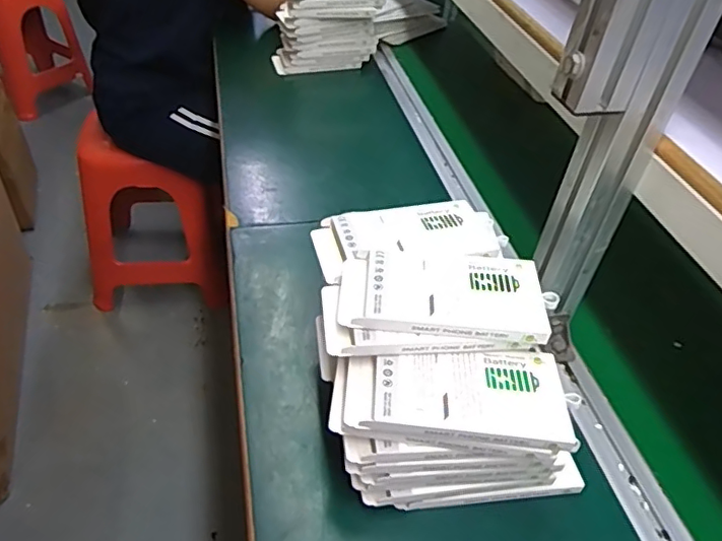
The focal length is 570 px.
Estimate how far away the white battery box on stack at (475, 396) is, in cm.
41.8
